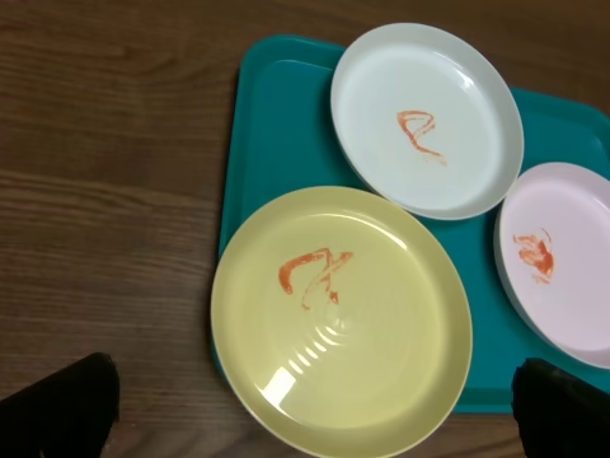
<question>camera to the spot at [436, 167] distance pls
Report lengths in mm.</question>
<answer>Approximately 360 mm.</answer>
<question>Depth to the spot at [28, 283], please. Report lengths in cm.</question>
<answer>Approximately 26.3 cm.</answer>
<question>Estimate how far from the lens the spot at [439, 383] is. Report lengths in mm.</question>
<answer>Approximately 282 mm.</answer>
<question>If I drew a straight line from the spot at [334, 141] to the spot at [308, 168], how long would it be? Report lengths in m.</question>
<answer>Approximately 0.037 m.</answer>
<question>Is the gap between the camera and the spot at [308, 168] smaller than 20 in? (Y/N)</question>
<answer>Y.</answer>
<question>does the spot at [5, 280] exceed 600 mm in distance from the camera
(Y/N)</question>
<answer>N.</answer>
